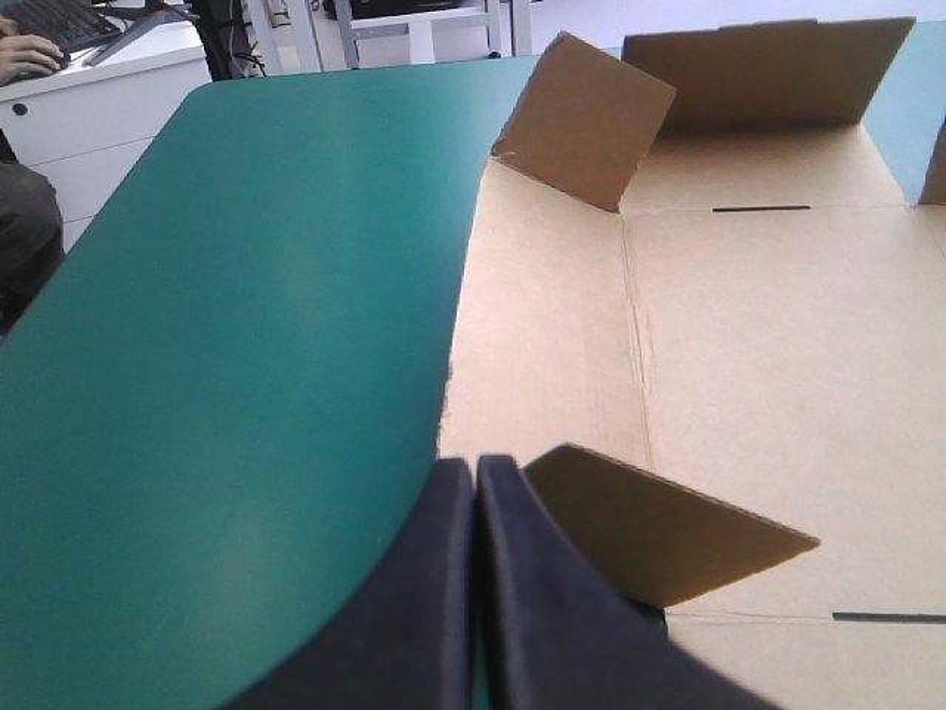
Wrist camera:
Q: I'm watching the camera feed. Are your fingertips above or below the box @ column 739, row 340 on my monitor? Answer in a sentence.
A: In the camera image, the fingertips are below the box @ column 739, row 340.
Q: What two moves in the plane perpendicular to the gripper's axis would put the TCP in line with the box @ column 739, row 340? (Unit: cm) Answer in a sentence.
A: Move 14.3 cm to the right and 7.5 cm down.
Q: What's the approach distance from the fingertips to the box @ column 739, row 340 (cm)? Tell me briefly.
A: 25.2 cm in the pointing direction.
